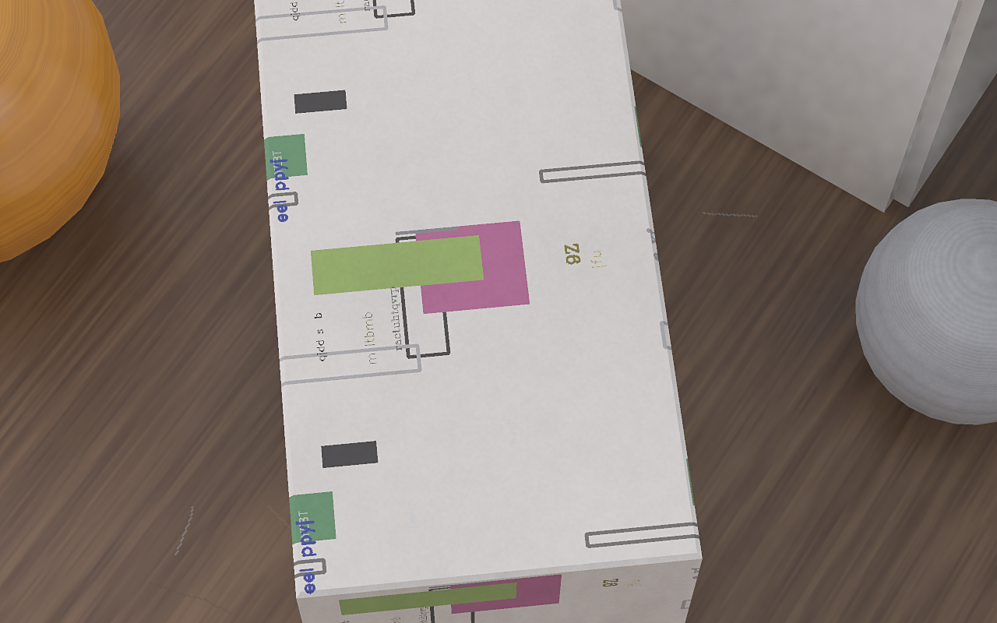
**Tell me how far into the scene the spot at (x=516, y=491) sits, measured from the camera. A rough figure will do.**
37 centimeters

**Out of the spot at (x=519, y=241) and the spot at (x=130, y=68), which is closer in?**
The spot at (x=519, y=241)

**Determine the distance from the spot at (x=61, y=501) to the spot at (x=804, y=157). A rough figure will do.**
16 centimeters

